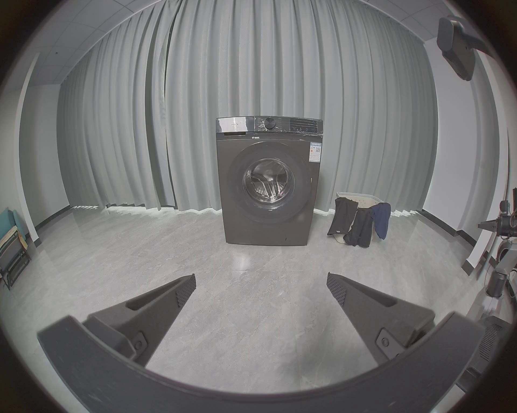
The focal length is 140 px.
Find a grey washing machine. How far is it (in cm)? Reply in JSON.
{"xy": [268, 157], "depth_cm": 74.7}
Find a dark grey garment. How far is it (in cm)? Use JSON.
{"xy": [345, 207], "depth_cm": 86.6}
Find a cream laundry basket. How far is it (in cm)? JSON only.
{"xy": [365, 200], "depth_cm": 104.2}
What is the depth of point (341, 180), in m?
1.334
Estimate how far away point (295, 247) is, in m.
0.986
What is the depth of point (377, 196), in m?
1.402
